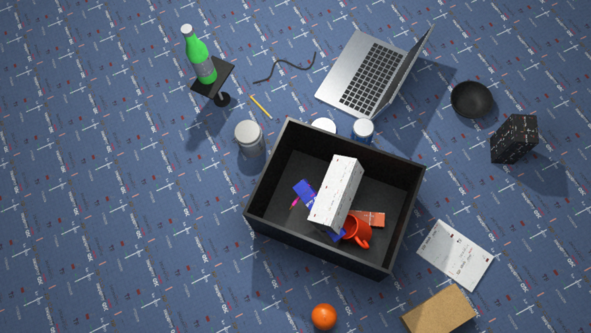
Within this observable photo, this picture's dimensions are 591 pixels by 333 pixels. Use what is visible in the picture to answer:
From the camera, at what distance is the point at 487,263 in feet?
4.168

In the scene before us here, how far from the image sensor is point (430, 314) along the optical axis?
1.186m

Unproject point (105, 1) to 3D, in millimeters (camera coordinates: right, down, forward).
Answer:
(-725, -627, 1678)

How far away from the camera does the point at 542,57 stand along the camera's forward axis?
1500mm

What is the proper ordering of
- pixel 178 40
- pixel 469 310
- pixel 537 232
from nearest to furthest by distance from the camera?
pixel 469 310 < pixel 537 232 < pixel 178 40

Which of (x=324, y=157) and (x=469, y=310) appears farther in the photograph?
(x=324, y=157)

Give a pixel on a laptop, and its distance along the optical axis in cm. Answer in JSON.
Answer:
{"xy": [368, 75], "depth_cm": 149.5}

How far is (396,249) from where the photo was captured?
42.89 inches

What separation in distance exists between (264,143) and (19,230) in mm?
819

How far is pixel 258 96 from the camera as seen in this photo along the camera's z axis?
1.505 metres

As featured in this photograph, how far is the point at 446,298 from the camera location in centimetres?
119.8

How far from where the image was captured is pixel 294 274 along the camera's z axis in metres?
1.297

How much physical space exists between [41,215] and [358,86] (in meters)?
1.107

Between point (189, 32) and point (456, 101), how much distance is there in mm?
871

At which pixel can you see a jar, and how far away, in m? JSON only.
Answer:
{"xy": [249, 139], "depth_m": 1.322}

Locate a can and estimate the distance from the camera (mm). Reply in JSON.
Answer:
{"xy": [363, 131], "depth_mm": 1308}

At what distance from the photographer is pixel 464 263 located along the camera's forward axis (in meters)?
1.274

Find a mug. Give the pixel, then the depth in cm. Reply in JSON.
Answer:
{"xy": [360, 233], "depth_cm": 120.6}

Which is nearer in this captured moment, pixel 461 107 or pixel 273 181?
pixel 273 181

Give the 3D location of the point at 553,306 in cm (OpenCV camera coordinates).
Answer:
(72.0, 39.0, 123.1)

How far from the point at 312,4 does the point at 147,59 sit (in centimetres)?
63.4
